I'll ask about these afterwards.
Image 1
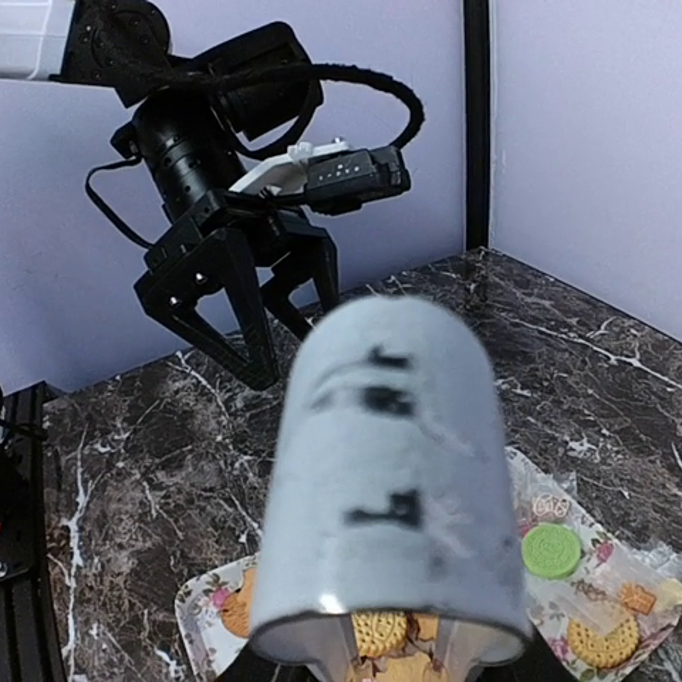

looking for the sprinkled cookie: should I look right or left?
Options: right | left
right
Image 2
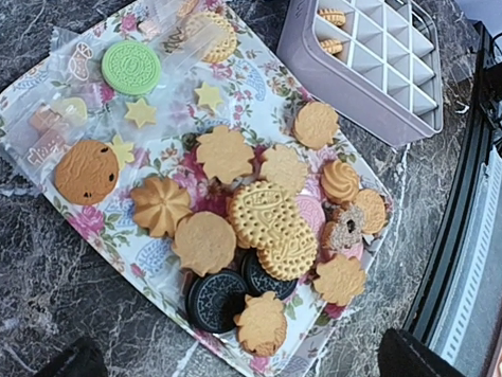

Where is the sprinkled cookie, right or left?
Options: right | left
left
